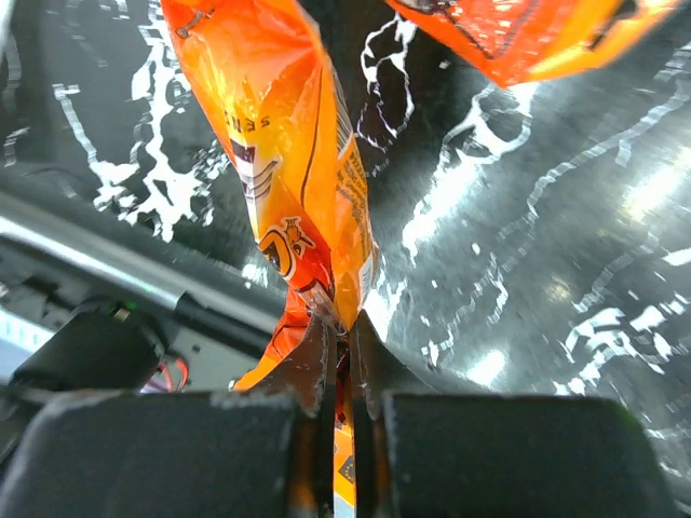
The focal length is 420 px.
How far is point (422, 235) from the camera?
0.210m

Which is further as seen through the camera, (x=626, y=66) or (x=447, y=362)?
(x=447, y=362)

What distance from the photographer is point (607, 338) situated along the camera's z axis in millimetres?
220

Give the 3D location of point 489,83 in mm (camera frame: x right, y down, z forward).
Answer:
(55, -71, 166)

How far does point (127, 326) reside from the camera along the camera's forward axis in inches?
10.35

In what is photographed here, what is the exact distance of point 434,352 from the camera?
0.823 ft

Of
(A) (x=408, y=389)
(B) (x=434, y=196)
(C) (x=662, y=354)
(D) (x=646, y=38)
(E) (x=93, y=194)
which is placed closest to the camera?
(A) (x=408, y=389)

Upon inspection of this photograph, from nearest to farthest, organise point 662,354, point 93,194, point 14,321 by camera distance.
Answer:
point 662,354 → point 93,194 → point 14,321

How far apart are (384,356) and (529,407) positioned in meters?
0.065

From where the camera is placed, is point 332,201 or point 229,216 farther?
point 229,216

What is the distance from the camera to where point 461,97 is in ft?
0.560

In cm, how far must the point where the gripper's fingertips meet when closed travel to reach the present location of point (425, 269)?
8.3

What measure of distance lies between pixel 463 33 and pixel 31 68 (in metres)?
0.204

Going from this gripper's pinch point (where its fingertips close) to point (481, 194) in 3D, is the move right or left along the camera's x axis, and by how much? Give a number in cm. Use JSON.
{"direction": "right", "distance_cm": 6.1}

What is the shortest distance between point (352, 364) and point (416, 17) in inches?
4.53

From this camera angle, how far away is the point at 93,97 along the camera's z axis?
205 mm

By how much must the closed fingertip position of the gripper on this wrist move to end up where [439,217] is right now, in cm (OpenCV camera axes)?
(4.5, -4.1, 5.3)

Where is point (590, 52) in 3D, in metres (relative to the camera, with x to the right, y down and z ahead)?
(0.081, -0.071, 0.141)

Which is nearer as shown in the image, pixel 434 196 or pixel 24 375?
pixel 434 196

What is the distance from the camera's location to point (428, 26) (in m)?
0.140

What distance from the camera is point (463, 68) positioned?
165 millimetres

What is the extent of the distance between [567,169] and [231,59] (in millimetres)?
151

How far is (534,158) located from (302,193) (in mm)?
124

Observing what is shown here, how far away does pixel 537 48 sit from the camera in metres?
0.141

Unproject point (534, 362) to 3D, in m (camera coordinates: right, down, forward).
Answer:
(0.105, 0.056, 0.239)

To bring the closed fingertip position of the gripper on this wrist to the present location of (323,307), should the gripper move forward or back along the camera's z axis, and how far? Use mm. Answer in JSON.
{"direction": "back", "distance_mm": 37}

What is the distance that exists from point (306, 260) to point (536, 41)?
10.9 centimetres
